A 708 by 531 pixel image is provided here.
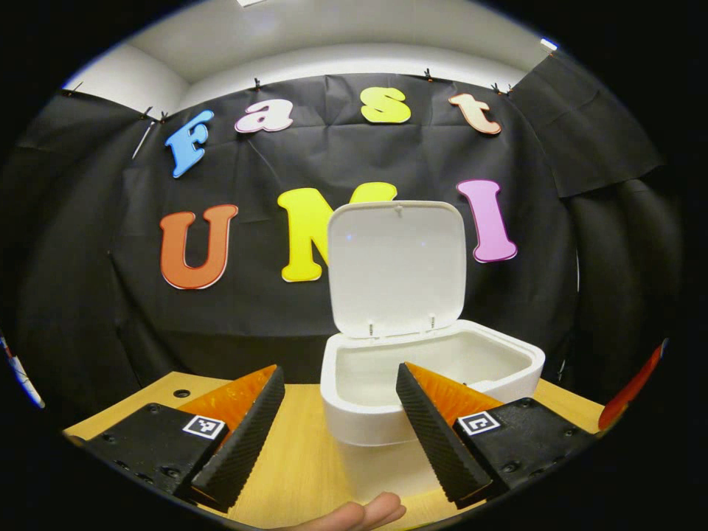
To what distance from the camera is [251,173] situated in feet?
2.037

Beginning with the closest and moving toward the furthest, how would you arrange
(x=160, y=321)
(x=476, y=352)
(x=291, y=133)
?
1. (x=476, y=352)
2. (x=160, y=321)
3. (x=291, y=133)

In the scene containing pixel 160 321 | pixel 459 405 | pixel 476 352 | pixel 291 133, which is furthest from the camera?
pixel 291 133

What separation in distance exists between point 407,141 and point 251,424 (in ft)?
2.888

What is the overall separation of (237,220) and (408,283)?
536 mm

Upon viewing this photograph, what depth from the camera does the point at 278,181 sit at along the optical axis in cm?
62.4

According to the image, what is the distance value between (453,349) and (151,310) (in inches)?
31.41

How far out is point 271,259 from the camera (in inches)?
23.56

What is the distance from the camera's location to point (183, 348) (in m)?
0.524

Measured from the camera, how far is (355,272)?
0.278 meters

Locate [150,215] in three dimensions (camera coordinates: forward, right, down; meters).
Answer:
(0.549, -0.676, -0.199)

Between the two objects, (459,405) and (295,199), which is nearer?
(459,405)

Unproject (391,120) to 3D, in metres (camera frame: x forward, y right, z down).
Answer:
(0.693, 0.141, -0.594)

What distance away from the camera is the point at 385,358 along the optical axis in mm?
274

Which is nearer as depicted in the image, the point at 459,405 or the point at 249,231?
the point at 459,405

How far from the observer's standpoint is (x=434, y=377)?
12.2cm

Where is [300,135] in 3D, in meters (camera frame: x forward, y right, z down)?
(0.648, -0.168, -0.486)

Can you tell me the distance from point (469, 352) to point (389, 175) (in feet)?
1.987

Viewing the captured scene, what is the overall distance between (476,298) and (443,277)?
17.70 inches

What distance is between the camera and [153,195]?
0.558 metres

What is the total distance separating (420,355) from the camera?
275mm

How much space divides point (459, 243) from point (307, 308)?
1.427 feet

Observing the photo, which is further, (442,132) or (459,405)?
(442,132)
